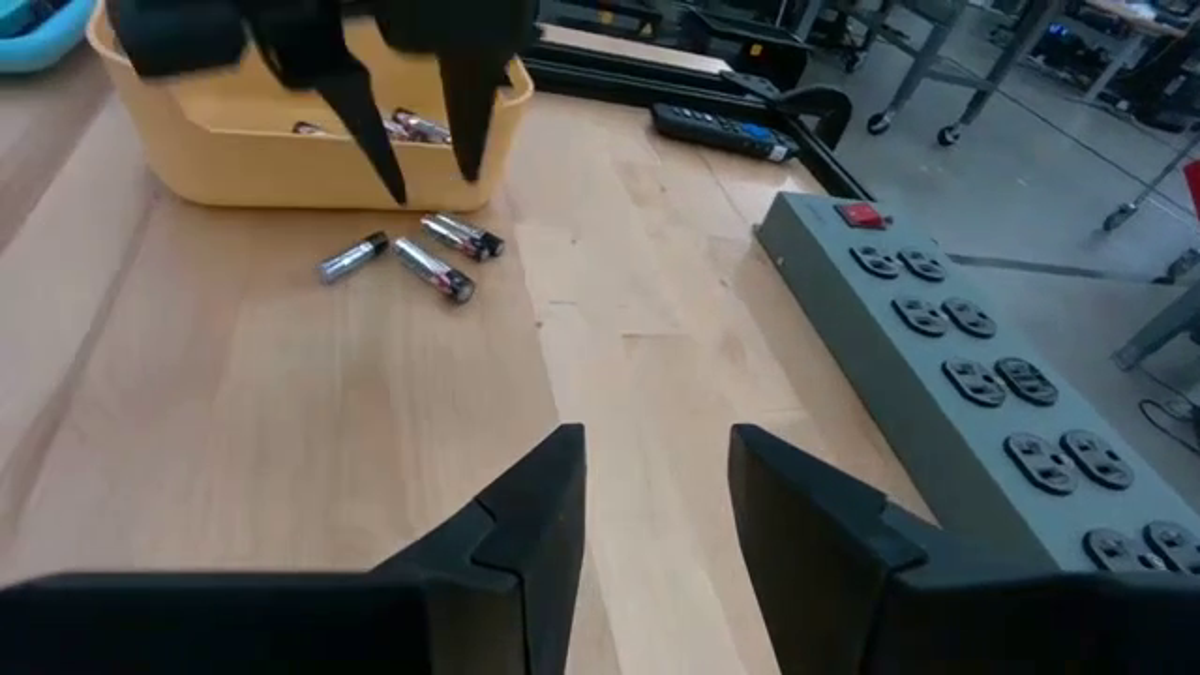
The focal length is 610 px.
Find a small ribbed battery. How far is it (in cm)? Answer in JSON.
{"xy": [452, 231], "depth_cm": 34.7}
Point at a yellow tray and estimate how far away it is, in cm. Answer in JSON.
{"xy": [227, 156], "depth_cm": 29.6}
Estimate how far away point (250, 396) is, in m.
0.247
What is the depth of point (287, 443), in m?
0.237
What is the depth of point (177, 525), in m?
0.205
